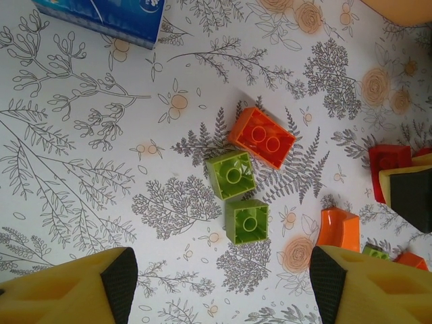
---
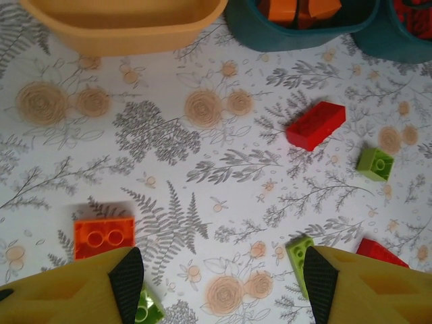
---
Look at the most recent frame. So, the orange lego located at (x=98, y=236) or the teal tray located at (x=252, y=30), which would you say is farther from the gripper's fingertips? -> the teal tray
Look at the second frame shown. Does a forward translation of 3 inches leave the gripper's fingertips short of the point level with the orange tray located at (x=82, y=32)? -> yes
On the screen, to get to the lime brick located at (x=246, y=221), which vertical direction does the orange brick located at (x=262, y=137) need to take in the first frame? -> down
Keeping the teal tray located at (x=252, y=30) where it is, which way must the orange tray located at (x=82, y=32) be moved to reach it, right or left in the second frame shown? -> right
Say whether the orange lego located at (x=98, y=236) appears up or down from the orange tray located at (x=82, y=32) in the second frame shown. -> down
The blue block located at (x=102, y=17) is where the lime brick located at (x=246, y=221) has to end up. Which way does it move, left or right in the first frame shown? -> left
